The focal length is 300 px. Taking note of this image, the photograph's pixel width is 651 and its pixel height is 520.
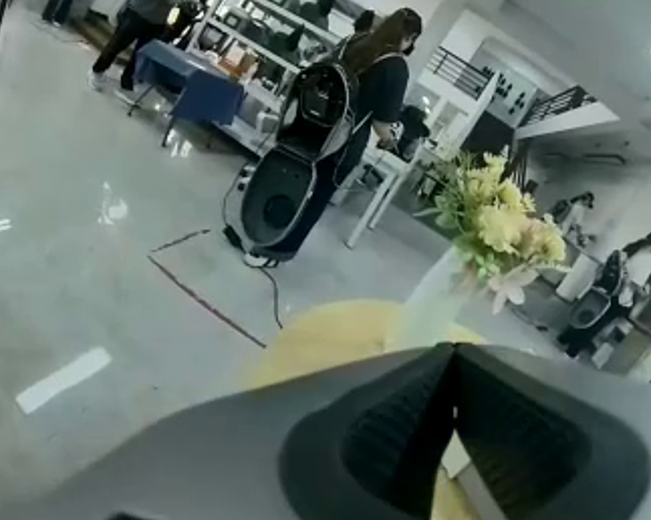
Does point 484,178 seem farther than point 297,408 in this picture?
Yes

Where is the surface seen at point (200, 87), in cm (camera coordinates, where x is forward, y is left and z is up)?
(214.8, 101.6, 120.9)

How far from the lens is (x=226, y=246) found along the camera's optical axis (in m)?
1.798

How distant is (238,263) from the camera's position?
1737mm

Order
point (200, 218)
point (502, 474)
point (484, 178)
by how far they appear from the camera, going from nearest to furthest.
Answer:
1. point (502, 474)
2. point (484, 178)
3. point (200, 218)

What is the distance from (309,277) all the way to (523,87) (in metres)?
4.166

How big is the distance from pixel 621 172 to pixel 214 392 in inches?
202.33

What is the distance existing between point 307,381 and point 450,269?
322mm

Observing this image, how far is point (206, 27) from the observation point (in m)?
2.767

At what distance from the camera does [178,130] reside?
2.716m

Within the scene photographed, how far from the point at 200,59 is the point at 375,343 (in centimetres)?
292.6

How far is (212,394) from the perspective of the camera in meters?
1.081

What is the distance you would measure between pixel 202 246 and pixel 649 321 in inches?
153.16

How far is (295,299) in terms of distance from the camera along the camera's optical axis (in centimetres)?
170.0

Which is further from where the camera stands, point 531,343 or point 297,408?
point 531,343

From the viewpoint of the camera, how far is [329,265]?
2151mm

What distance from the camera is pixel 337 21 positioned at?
2484 millimetres

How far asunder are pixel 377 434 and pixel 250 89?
124.11 inches

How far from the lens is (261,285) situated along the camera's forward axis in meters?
1.670

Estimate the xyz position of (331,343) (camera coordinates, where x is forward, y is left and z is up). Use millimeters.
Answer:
(435, -5, -114)

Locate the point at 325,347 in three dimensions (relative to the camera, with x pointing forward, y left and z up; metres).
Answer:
(0.425, 0.003, -0.117)

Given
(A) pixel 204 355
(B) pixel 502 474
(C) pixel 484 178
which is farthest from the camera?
(A) pixel 204 355

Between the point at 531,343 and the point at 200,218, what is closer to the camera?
the point at 200,218
